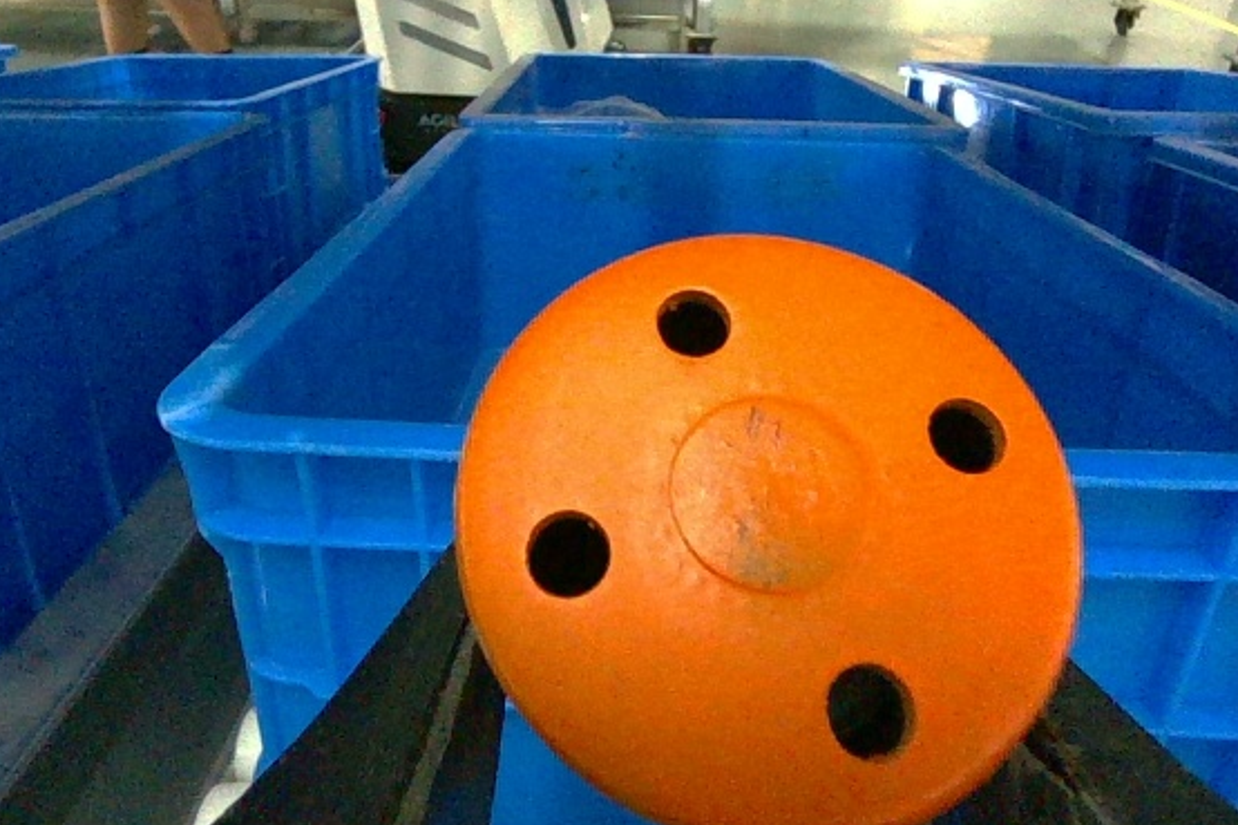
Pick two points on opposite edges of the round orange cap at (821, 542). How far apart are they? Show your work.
Physical size ~ 4.7 cm
Edges: (456, 542), (1078, 542)
Apparent size = 1078 - 456 = 622 px
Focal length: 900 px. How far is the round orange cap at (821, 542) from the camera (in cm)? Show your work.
Depth = focal length * physical size / apparent size = 900 * 4.7 / 622 = 6.8 cm
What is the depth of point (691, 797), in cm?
6.3
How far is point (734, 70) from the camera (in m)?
1.042
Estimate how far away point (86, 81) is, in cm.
98.0
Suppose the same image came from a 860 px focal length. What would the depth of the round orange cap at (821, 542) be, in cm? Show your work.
Depth = focal length * physical size / apparent size = 860 * 4.7 / 622 = 6.5 cm
